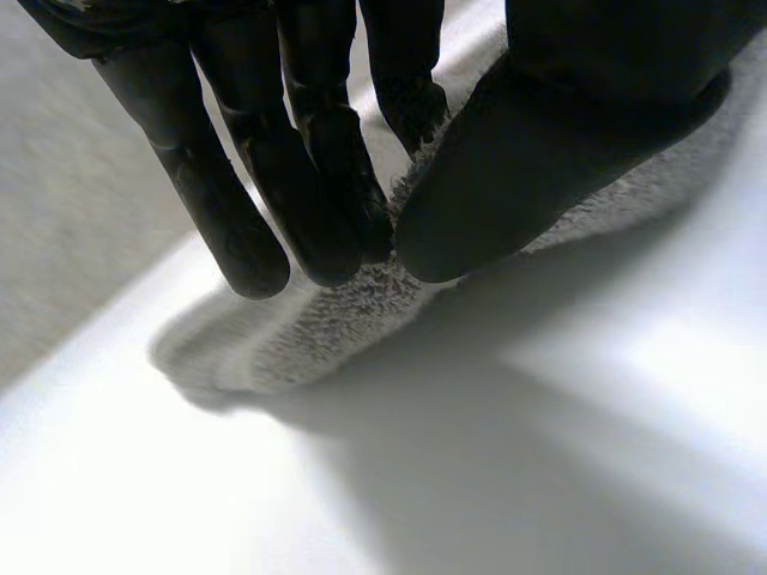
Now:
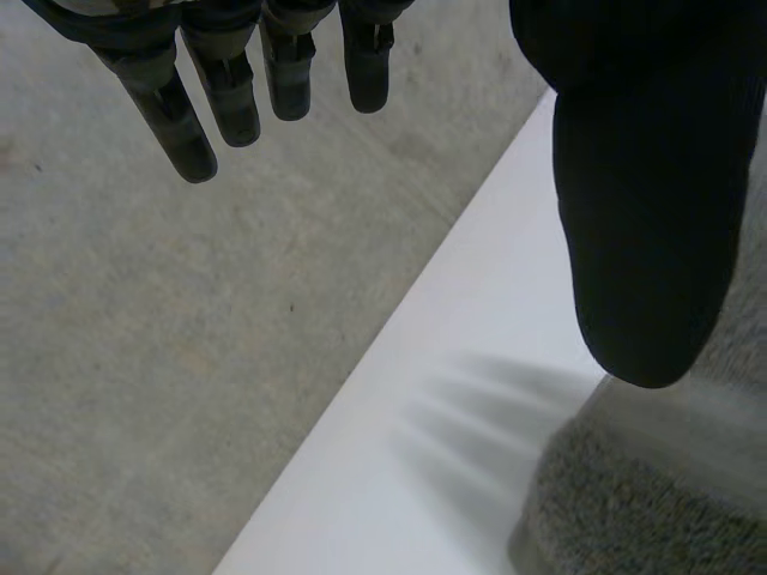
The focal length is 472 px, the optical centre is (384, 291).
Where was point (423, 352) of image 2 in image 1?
[164, 294]
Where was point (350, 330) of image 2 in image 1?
[121, 263]
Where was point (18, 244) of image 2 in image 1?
out of view
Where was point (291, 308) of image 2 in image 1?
[65, 233]
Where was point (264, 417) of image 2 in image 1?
[20, 322]
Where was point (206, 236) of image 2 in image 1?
out of view
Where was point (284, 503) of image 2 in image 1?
[19, 395]
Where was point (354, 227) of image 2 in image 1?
[142, 176]
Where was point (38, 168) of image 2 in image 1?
out of view
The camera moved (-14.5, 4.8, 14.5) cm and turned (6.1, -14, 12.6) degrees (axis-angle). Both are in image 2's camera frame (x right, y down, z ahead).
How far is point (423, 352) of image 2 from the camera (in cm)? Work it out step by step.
In image 1: (164, 294)
Lens distortion: small
Without the rotation = (164, 294) rotated by (-6.1, 14, -12.6) degrees = (301, 375)
Disparity in x = 301 − 423 = -122 px
Pixels from centre = 301 − 384 = -83 px
Depth = (focal length × move right − pixels from centre × move ahead) ÷ disparity = (472 × (-14.5) − (-83) × 14.5) ÷ (-122) = (-6844 − (-1203.5)) ÷ (-122) = -5640.5 ÷ (-122) = 46.2 cm
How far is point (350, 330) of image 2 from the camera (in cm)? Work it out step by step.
In image 1: (121, 263)
Lens distortion: small
Without the rotation = (121, 263) rotated by (-6.1, 14, -12.6) degrees = (260, 354)
Disparity in x = 260 − 350 = -90 px
Pixels from centre = 260 − 384 = -124 px
Depth = (focal length × move right − pixels from centre × move ahead) ÷ disparity = (472 × (-14.5) − (-124) × 14.5) ÷ (-90) = (-6844 − (-1798)) ÷ (-90) = -5046 ÷ (-90) = 56.1 cm
